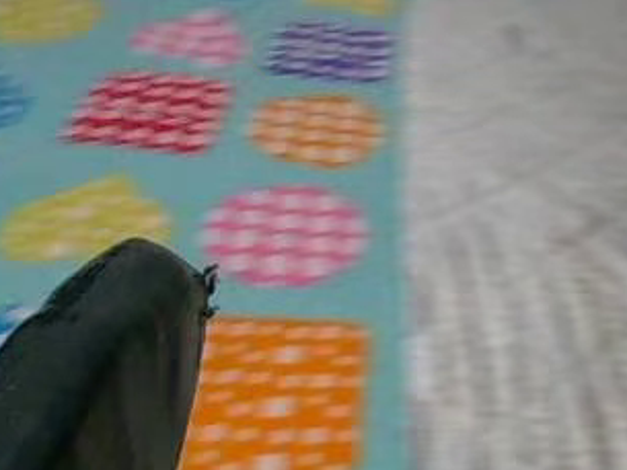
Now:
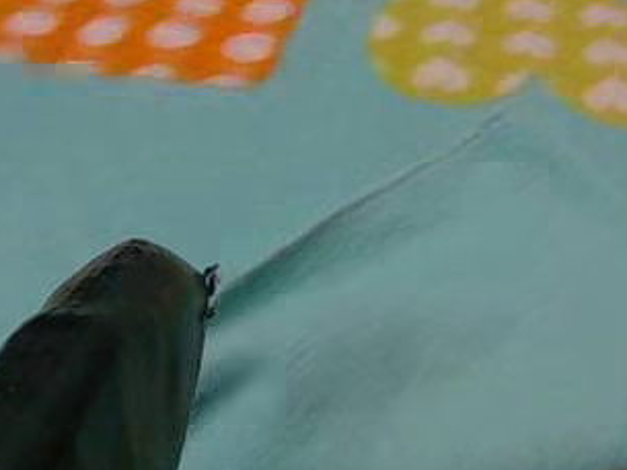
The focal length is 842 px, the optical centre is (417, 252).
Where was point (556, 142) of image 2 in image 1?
out of view
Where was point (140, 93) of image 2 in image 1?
out of view
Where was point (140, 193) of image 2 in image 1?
out of view
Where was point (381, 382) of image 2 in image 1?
out of view
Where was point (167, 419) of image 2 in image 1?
on the gripper
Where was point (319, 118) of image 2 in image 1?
out of view
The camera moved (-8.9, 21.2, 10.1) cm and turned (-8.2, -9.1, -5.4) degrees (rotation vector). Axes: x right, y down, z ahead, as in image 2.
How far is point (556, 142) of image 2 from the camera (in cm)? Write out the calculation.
Same point in image 1: out of view, so can't triangulate
Depth ≈ 27.8 cm
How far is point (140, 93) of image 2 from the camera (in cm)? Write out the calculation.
Same point in image 1: out of view, so can't triangulate
Depth ≈ 28.5 cm
